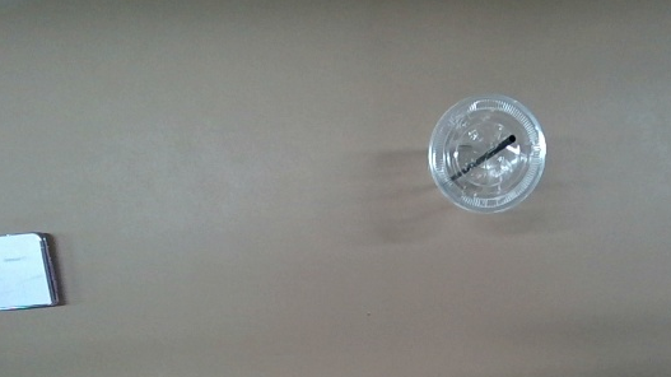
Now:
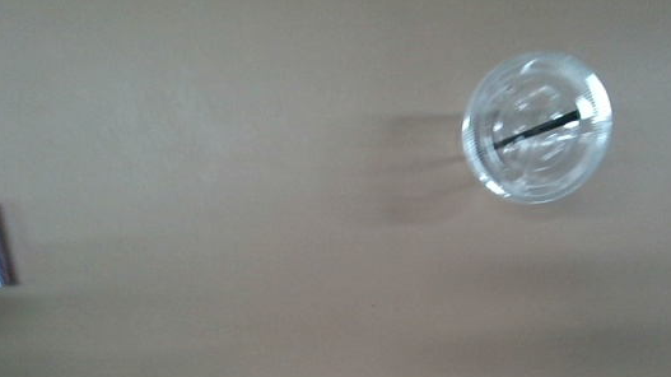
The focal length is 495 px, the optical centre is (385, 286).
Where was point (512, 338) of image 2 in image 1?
[492, 340]
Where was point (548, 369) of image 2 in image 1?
[526, 369]
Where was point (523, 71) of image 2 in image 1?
[471, 110]
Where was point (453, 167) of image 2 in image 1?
[433, 193]
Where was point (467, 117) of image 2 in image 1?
[431, 149]
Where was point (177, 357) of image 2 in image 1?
[199, 364]
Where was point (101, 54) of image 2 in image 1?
[140, 112]
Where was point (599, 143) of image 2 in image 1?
[539, 162]
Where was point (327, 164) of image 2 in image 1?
[325, 194]
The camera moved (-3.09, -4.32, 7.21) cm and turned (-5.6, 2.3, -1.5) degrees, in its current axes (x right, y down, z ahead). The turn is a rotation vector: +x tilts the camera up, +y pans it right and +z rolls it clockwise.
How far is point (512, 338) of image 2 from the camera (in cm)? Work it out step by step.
Same point in image 1: (492, 340)
Lens distortion: small
Without the rotation = (492, 340) rotated by (5.6, -2.3, 1.5) degrees = (470, 294)
Disparity in y = 294 − 338 = -44 px
Pixels from centre = 294 − 286 = 8 px
Depth = (focal length × move down − pixels from centre × move ahead) ÷ disparity = (495 × (-4.32) − 8 × 7.21) ÷ (-44) = (-2138.4 − 57.68) ÷ (-44) = -2196.08 ÷ (-44) = 49.9 cm
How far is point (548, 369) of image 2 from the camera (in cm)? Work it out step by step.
Same point in image 1: (526, 369)
Lens distortion: small
Without the rotation = (526, 369) rotated by (5.6, -2.3, 1.5) degrees = (502, 323)
Disparity in x = 502 − 548 = -46 px
Pixels from centre = 502 − 385 = 117 px
Depth = (focal length × move right − pixels from centre × move ahead) ÷ disparity = (495 × (-3.09) − 117 × 7.21) ÷ (-46) = (-1529.55 − 843.57) ÷ (-46) = -2373.12 ÷ (-46) = 51.6 cm
